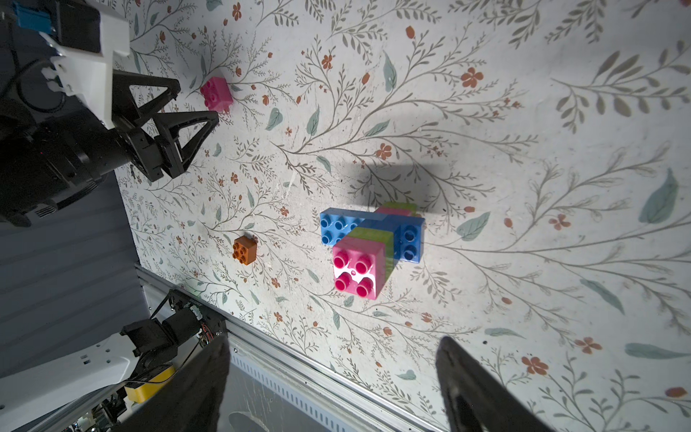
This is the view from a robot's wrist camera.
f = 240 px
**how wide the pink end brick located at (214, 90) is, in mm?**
Approx. 34 millimetres.

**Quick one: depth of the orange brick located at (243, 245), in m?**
Approx. 0.382 metres.

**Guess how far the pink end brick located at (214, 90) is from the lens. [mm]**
Approx. 321 millimetres.

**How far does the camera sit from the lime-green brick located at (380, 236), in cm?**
Approx. 17.9 centimetres.

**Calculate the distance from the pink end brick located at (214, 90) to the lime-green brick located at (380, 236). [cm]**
Approx. 29.2 centimetres.

